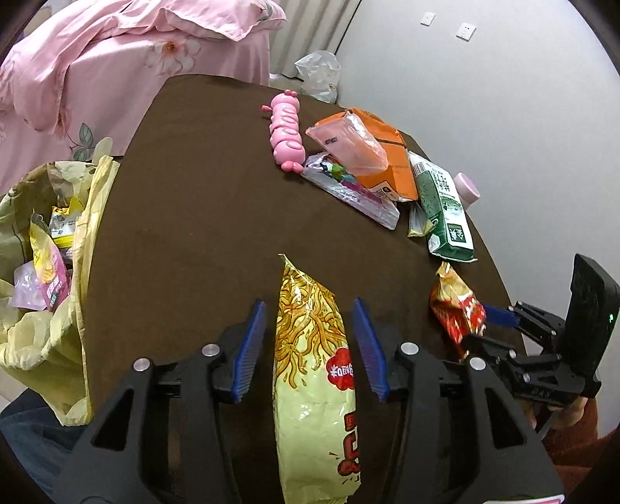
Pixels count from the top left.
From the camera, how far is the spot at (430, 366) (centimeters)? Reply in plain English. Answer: The z-distance from the camera to the spot at (430, 366) is 6.4 centimeters.
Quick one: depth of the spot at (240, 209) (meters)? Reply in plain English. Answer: Along the camera's viewing axis, the spot at (240, 209) is 0.178 meters out.
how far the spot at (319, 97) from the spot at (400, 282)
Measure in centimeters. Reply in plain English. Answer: Straight-line distance, the spot at (319, 97) to the spot at (400, 282): 173.0 centimeters.
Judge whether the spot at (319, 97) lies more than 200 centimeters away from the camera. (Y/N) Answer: N
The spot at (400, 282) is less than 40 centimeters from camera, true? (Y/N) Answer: Y
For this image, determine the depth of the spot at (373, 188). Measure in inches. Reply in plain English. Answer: The z-distance from the camera to the spot at (373, 188) is 8.4 inches.
